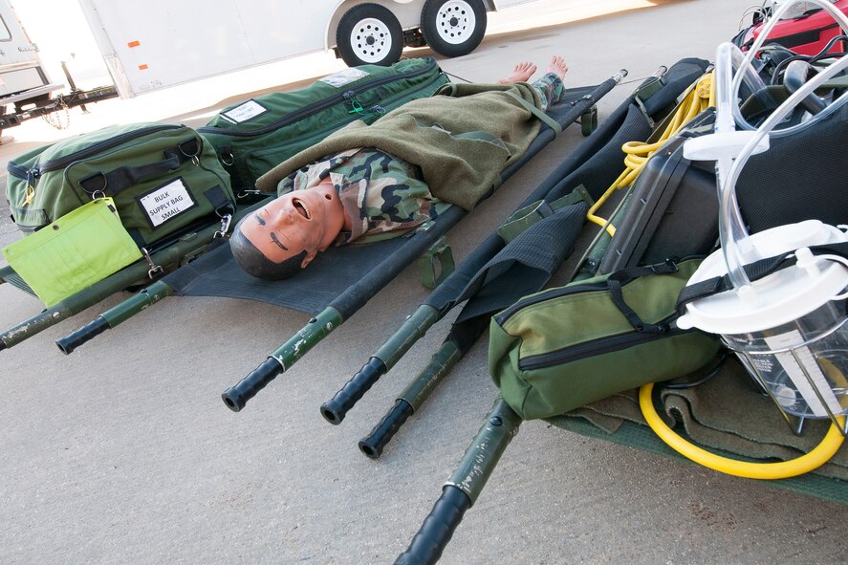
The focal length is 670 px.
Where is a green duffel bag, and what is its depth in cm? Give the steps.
Position in the image: (313, 114)
Opposite edges: (217, 150), (437, 66)
Size in the image = √((437 − 217)² + (150 − 66)²) = 235 px
True size ≈ 79.1 cm
Depth = focal length × true size ÷ size in the image = 670 × 79.1 ÷ 235 = 225.5 cm
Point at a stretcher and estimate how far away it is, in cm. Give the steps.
Position in the image: (328, 270)
Opposite edges: (64, 350), (622, 75)
Size in the image = √((622 − 64)² + (350 − 75)²) = 622 px
True size ≈ 147.6 cm
Depth = focal length × true size ÷ size in the image = 670 × 147.6 ÷ 622 = 159.0 cm
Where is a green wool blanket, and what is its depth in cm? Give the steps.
Position in the image: (442, 139)
Opposite edges: (256, 181), (539, 123)
Size in the image = √((539 − 256)² + (181 − 123)²) = 289 px
True size ≈ 81.8 cm
Depth = focal length × true size ÷ size in the image = 670 × 81.8 ÷ 289 = 189.6 cm
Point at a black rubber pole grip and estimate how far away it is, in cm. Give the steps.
Position in the image: (353, 391)
Opposite edges: (325, 419), (381, 361)
Size in the image = √((381 − 325)² + (419 − 361)²) = 81 px
True size ≈ 14.4 cm
Depth = focal length × true size ÷ size in the image = 670 × 14.4 ÷ 81 = 119.1 cm
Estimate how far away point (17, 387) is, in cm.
168.0
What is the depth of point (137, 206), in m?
1.81
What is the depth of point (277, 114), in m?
2.22
